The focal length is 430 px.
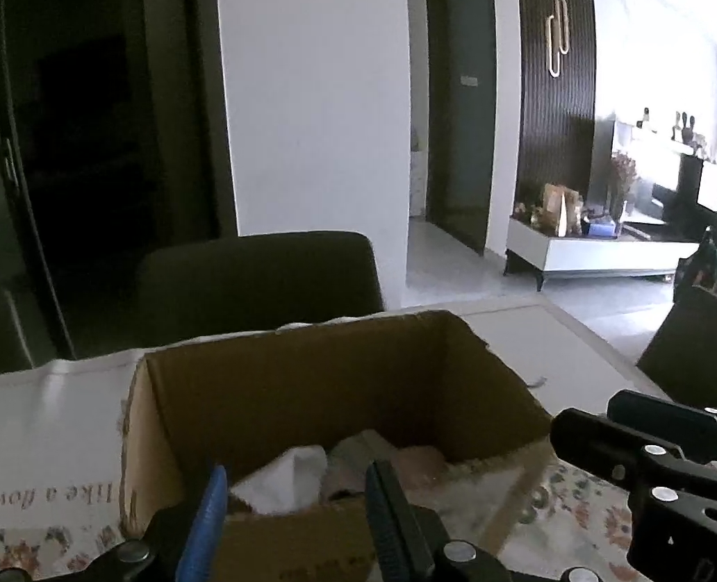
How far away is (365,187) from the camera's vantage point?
56.46 inches

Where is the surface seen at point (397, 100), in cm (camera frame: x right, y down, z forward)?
(14.6, -64.5, 134.1)

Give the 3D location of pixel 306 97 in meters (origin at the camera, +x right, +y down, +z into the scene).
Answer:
(-0.142, -0.612, 1.240)

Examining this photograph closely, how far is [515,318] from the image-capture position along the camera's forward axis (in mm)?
645

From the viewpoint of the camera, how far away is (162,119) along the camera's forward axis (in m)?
1.26

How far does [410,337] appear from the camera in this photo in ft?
1.07

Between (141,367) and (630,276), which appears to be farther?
(630,276)

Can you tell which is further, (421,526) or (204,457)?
(204,457)

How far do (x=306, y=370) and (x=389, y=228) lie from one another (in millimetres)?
1260

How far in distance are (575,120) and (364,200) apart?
77.10 inches

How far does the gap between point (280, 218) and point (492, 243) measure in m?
1.92

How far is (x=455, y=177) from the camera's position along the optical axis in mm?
3349

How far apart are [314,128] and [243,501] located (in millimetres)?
1246

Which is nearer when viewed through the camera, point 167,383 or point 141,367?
point 141,367

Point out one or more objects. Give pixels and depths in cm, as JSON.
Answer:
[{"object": "open cardboard box", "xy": [190, 406], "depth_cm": 28.7}]

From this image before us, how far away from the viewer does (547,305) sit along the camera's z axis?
0.69m

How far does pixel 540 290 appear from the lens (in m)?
2.45

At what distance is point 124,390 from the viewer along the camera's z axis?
45.7cm
